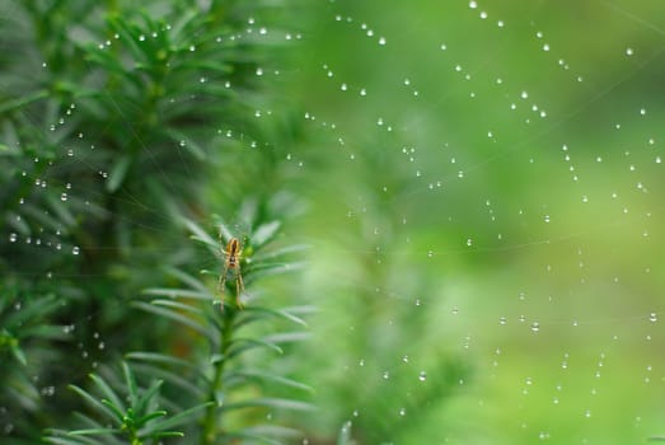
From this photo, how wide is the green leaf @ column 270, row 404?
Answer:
0.003 m
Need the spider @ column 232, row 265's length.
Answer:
0.018 m
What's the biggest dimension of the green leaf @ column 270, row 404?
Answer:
0.023 m
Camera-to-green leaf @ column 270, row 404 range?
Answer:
0.338 m
